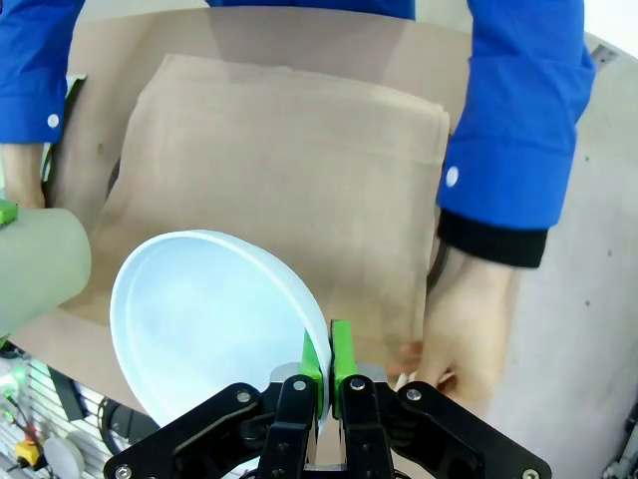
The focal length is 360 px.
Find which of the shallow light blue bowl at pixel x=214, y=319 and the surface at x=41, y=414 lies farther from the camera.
the surface at x=41, y=414
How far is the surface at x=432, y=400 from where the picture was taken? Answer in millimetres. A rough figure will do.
100 millimetres
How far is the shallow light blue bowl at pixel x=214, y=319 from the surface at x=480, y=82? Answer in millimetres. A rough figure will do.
233 millimetres
